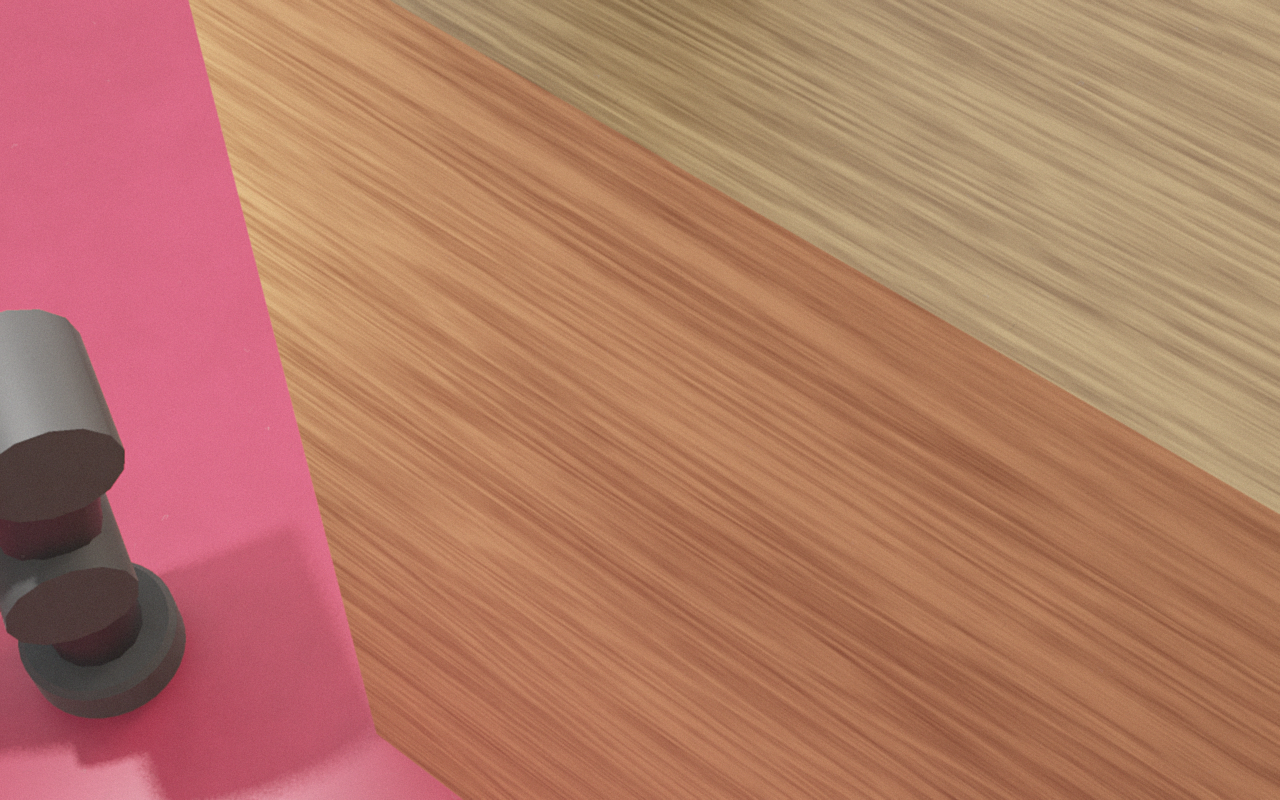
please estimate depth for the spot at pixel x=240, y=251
1.131 m
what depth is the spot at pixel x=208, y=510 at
1.014 m
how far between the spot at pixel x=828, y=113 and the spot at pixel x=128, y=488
0.751 m
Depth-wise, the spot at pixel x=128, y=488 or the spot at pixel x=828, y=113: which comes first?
the spot at pixel x=828, y=113
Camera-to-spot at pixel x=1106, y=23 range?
0.404 m
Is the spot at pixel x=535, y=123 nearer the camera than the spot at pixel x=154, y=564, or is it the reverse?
the spot at pixel x=535, y=123
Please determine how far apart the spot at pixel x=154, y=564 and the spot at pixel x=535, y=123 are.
0.680 m
